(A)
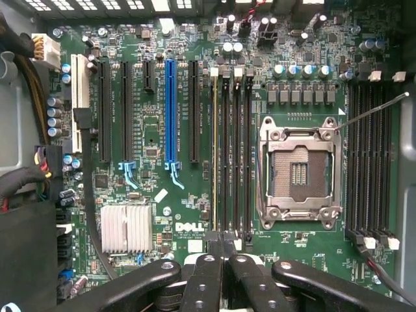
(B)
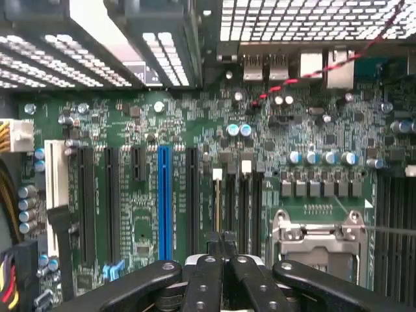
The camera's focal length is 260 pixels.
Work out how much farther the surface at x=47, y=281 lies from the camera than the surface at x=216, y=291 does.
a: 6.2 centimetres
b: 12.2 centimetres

b

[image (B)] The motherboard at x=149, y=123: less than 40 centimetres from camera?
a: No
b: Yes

b

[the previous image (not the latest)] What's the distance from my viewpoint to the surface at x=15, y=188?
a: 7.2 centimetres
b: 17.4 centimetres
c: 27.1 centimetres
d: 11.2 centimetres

b

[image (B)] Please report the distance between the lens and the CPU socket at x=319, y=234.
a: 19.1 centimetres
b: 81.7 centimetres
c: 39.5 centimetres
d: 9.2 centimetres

a

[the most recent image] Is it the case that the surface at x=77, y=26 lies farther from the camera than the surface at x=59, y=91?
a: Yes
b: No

b

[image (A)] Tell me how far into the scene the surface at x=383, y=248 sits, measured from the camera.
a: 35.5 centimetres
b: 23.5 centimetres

b

